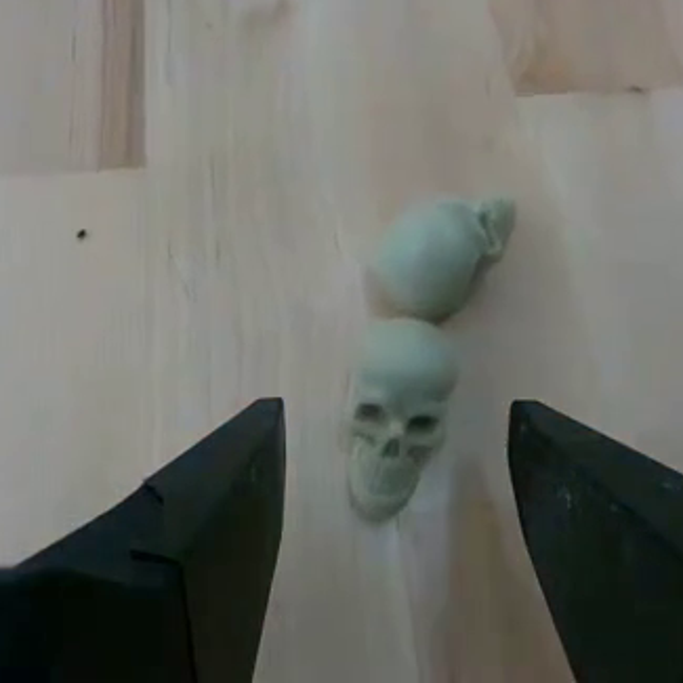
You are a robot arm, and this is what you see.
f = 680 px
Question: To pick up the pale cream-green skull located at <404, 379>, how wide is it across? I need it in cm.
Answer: About 1.7 cm across.

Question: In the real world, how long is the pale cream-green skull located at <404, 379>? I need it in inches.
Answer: My estimate is 1.4 in.

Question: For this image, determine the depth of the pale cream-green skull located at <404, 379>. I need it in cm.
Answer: About 12.0 cm from the camera.

